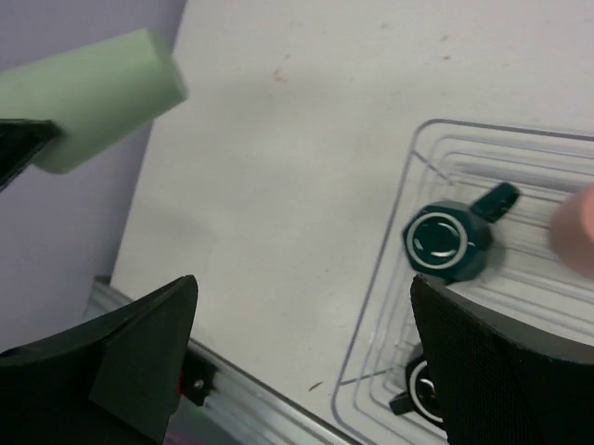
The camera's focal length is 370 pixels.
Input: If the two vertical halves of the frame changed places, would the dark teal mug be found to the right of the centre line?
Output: no
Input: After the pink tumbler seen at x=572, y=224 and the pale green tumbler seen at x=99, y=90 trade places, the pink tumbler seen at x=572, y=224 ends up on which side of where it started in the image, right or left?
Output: left
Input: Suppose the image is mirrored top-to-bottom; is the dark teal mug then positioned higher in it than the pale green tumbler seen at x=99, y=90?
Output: yes
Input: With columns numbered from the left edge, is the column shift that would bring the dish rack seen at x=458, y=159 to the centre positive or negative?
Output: negative
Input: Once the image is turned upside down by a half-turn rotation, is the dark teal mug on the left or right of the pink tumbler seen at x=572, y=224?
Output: right
